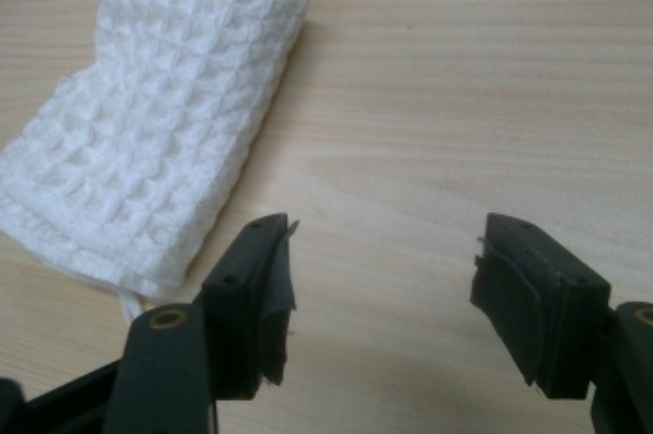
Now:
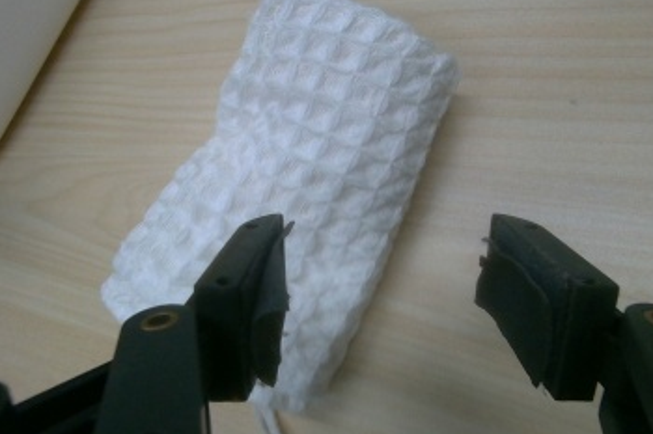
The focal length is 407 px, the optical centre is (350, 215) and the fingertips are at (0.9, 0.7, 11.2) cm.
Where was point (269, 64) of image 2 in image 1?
out of view
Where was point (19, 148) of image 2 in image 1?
out of view
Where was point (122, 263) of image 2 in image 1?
out of view
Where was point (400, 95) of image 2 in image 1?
[243, 10]
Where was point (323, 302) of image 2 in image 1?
[175, 194]
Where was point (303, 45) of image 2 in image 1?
out of view
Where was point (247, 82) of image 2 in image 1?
[117, 4]
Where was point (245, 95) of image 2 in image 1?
[117, 17]
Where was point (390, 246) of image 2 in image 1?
[245, 150]
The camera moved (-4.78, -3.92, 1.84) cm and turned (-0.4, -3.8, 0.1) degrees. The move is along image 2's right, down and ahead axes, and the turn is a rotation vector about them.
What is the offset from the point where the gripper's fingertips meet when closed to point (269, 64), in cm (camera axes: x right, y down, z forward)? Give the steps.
In image 1: out of view, so can't triangulate
Depth by eye ≈ 15.9 cm
Right of the camera = (x − centre x) × depth ÷ focal length = (269 − 350) × 15.9 ÷ 407 = -3.2 cm
Down from the camera = (y − centre y) × depth ÷ focal length = (64 − 215) × 15.9 ÷ 407 = -5.9 cm
From the fingertips = (right, down, depth) − fingertips = (-3.2, -5.9, 15.9) − (0.9, 0.7, 11.2) = (-4.1, -6.6, 4.7) cm
Would the fingertips close on that exact spot? no
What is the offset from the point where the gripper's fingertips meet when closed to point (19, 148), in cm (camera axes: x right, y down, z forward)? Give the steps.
In image 1: out of view, so can't triangulate
Depth by eye ≈ 25.2 cm
Right of the camera ≈ -20.7 cm
Down from the camera ≈ -4.2 cm
From the fingertips = (right, down, depth) − fingertips = (-20.7, -4.2, 25.2) − (0.9, 0.7, 11.2) = (-21.6, -4.9, 14.0) cm
Would the fingertips close on that exact spot? no
